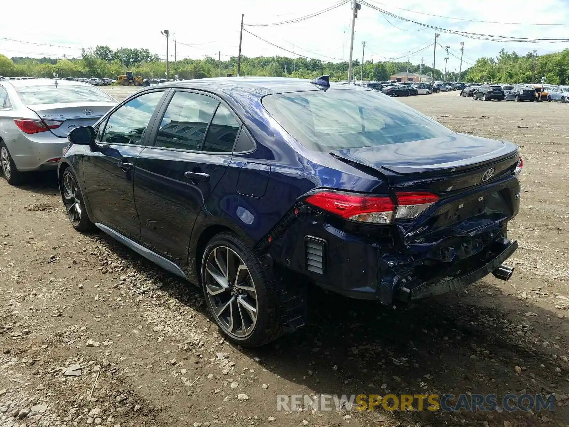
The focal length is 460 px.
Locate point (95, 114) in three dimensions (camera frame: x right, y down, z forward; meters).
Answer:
(-2.93, -1.54, 7.08)

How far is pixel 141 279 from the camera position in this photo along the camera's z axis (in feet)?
13.6

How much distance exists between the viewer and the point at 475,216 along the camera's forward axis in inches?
107

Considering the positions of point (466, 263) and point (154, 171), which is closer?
point (466, 263)

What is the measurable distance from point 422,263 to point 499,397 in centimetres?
91

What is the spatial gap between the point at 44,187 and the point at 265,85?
222 inches

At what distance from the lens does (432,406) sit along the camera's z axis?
2.50 m

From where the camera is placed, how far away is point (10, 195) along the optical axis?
274 inches

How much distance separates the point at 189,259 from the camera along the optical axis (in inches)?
132

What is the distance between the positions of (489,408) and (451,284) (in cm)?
69

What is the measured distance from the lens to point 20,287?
13.1ft

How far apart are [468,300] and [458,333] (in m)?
0.56

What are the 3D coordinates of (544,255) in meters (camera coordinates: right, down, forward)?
(2.58, 0.41, 4.51)

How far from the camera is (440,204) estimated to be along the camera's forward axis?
2412mm

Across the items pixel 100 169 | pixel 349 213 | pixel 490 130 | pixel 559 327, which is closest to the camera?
pixel 349 213

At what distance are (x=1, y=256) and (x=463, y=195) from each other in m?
4.48

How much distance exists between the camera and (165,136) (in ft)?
11.8

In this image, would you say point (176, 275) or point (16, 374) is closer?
point (16, 374)

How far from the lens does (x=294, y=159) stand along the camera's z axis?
260 centimetres

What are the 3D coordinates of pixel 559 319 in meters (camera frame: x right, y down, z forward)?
(2.03, 0.78, 3.36)

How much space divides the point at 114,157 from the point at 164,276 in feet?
3.81

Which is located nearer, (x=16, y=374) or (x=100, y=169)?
(x=16, y=374)

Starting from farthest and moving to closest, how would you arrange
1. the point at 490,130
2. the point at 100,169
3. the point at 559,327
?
1. the point at 490,130
2. the point at 100,169
3. the point at 559,327
